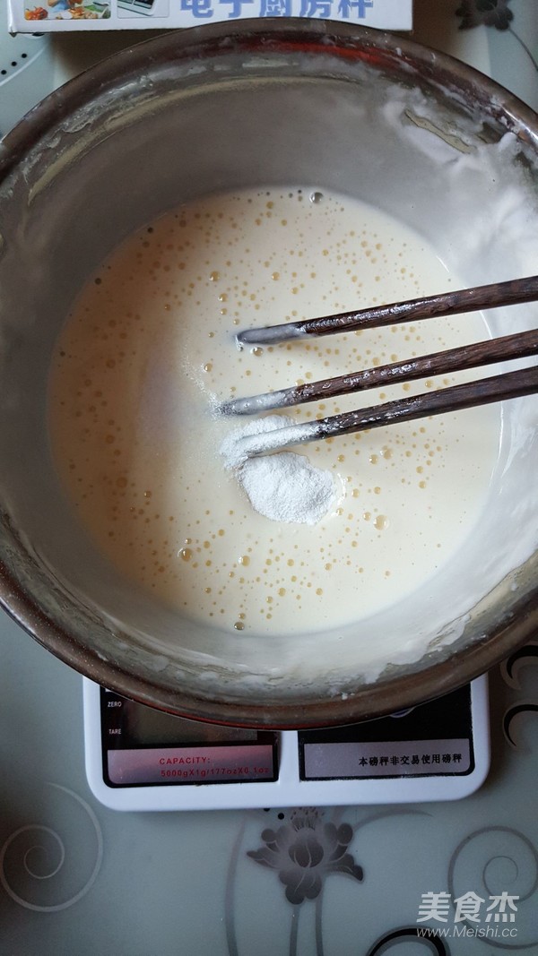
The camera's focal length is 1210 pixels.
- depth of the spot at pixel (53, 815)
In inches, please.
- 19.9in
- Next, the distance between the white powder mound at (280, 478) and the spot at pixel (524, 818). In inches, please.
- 7.1in
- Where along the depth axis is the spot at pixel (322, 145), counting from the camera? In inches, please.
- 19.2in
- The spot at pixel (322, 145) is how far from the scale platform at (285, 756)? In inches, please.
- 9.8in
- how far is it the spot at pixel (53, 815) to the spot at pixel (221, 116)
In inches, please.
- 11.6in
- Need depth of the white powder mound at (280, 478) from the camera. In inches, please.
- 19.2in
